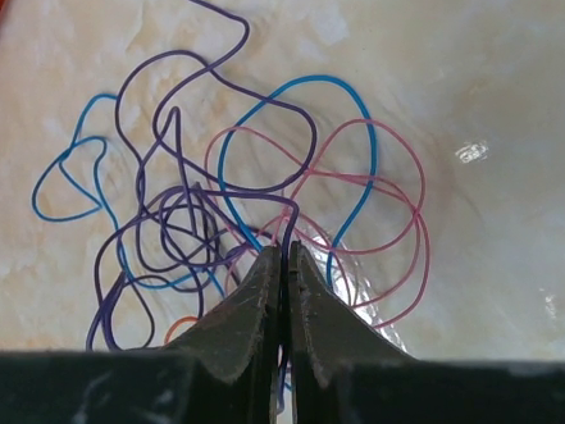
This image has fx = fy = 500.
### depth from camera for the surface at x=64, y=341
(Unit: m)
0.335 m.

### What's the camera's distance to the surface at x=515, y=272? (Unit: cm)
16.7 cm.

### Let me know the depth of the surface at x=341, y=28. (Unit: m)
0.181 m.

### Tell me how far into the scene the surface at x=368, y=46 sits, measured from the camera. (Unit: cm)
17.7 cm.

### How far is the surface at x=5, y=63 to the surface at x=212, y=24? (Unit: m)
0.165 m.

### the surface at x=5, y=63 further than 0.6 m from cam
No.

